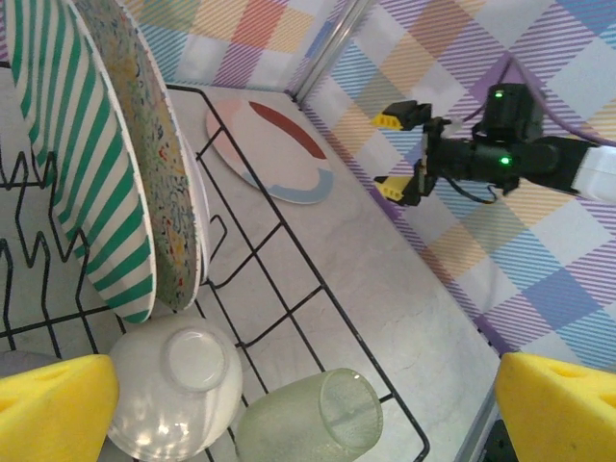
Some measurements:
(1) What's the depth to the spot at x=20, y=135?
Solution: approximately 41.5 cm
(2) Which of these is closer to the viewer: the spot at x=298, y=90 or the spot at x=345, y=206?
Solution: the spot at x=345, y=206
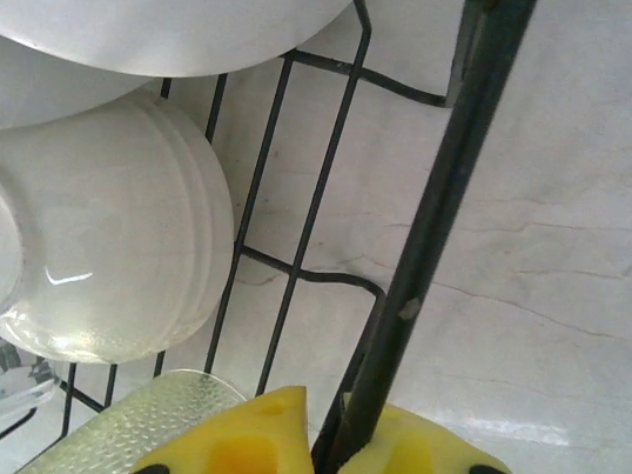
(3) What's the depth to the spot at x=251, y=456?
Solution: approximately 7.0 cm
